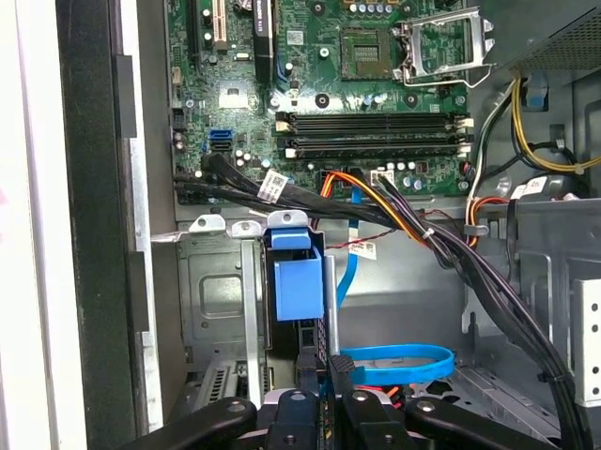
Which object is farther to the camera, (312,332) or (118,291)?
(312,332)

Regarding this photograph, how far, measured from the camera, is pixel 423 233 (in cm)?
25.5

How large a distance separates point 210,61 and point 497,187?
0.867ft

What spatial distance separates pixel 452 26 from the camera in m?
0.31

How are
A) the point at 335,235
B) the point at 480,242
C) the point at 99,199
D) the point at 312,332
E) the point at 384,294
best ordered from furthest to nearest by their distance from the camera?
1. the point at 384,294
2. the point at 480,242
3. the point at 335,235
4. the point at 312,332
5. the point at 99,199

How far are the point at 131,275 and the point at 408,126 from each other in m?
0.24

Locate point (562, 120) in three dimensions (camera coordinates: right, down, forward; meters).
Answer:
(0.240, -0.099, 0.335)

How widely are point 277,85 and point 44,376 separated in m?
0.31

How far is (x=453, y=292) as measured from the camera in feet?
1.10

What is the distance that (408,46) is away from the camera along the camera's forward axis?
304 mm

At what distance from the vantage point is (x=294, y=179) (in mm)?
302

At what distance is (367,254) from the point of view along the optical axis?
26.7 cm

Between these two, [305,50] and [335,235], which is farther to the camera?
[305,50]

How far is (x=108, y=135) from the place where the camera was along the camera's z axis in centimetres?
13.8

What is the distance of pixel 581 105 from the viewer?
1.087 feet

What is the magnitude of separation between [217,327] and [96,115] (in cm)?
21.5

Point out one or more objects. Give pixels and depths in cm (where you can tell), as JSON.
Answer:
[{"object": "drive cage", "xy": [222, 290], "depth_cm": 31.2}, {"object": "blue data cable", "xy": [404, 375]}, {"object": "disk", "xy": [299, 280], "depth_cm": 16.3}, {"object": "motherboard", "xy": [330, 94], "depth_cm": 30.4}]

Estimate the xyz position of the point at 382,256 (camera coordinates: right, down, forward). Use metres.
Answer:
(0.075, 0.024, 0.330)
